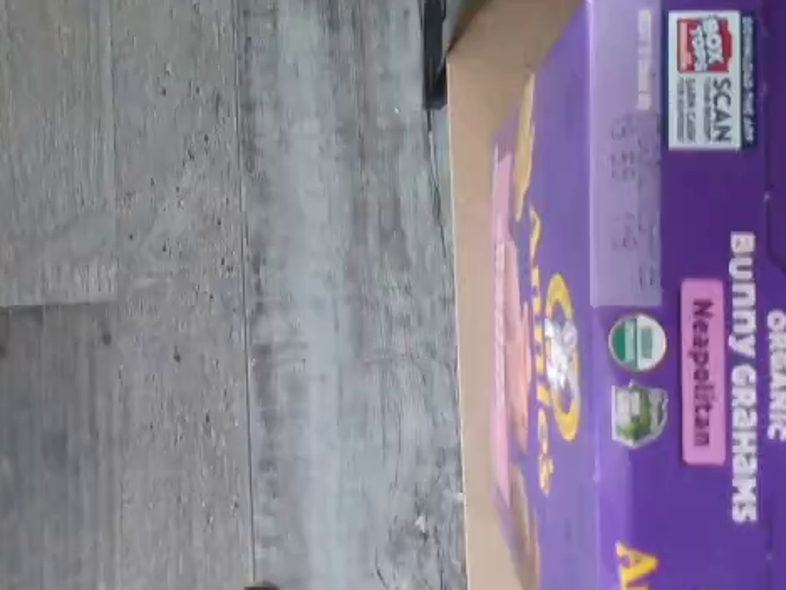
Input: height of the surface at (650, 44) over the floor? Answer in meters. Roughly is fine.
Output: It's 0.27 m up.
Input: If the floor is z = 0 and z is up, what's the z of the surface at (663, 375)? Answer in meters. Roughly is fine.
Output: Its height is 0.27 m.
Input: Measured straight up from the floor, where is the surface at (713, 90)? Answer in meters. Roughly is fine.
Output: Its height is 0.28 m.
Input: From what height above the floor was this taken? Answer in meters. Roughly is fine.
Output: The camera is at 0.45 m.
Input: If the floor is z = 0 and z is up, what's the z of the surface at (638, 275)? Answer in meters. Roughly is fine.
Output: Its height is 0.27 m.
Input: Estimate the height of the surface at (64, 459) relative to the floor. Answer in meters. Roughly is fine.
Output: It's 0.00 m up.
